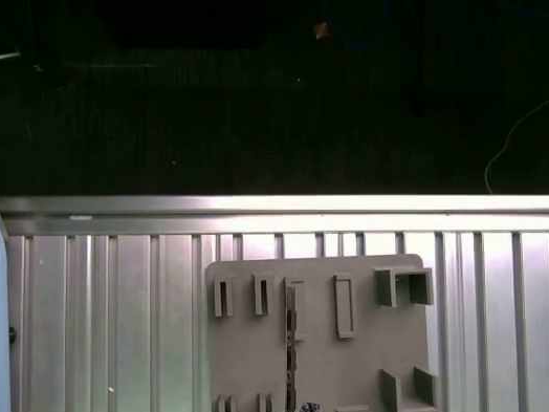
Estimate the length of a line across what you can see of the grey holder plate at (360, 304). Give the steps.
Actual size ≈ 20.3 cm
Edge pixels: (210, 369), (426, 360)
Size in pixels = √((426 - 210)² + (369 - 360)²) = 216 px
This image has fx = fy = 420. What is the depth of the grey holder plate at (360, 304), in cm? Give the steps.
Depth = focal length × actual size / size in pixels = 420 × 20.3 / 216 = 39.5 cm
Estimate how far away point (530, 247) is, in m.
0.410
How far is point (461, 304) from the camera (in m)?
0.405
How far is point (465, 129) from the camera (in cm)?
121.2
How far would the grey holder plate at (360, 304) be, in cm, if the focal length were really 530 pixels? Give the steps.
Depth = focal length × actual size / size in pixels = 530 × 20.3 / 216 = 49.8 cm
